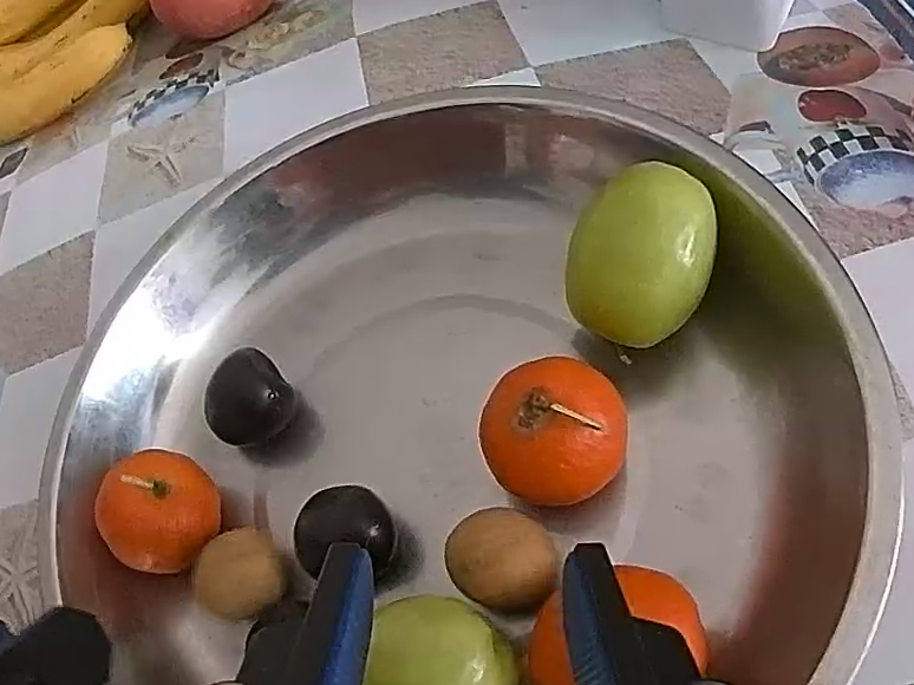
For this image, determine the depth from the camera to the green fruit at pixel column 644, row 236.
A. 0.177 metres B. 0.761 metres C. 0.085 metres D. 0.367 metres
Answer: A
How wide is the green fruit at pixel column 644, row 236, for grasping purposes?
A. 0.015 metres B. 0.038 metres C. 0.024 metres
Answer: B
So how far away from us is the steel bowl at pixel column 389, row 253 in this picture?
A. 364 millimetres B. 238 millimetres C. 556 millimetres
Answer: B
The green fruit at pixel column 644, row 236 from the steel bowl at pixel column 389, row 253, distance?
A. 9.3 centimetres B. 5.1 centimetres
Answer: A
